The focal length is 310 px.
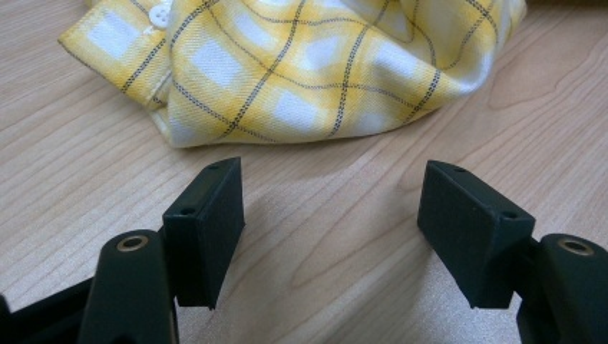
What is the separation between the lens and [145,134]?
123 millimetres

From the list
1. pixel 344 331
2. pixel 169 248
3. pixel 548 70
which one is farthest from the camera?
pixel 548 70

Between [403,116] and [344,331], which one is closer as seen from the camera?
[344,331]

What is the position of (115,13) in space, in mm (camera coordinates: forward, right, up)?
(108, -66, 56)

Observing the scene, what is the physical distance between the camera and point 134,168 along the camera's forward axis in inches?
4.54

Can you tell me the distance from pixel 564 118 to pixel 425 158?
0.065 metres

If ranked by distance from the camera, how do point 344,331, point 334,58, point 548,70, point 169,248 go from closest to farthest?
point 169,248
point 344,331
point 334,58
point 548,70

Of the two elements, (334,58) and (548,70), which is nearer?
(334,58)

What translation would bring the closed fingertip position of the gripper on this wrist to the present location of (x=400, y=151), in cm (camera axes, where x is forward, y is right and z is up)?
(0.7, 2.8, 1.6)

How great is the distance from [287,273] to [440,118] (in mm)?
87

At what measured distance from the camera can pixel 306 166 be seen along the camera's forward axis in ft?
0.384

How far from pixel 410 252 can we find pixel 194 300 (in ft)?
0.223

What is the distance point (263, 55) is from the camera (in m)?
0.110

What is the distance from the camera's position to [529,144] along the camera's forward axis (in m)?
0.122

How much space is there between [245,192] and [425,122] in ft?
0.253

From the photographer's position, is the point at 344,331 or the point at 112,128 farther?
the point at 112,128

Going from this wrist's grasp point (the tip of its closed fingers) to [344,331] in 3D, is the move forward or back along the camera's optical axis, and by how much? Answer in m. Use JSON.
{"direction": "back", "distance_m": 0.022}

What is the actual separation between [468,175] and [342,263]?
0.046m

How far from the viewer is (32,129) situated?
123mm

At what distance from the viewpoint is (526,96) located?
134 millimetres

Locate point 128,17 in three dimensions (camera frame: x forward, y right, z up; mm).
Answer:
(109, -62, 55)

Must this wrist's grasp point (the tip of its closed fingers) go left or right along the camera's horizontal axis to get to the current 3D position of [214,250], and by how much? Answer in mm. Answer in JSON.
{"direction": "left", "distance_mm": 30}

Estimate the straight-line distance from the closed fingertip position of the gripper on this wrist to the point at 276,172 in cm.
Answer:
2.1

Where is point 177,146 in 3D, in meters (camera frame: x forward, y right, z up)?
(0.111, -0.046, 0.009)

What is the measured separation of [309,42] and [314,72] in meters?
0.014

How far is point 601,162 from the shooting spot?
0.388ft

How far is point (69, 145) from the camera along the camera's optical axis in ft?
0.392
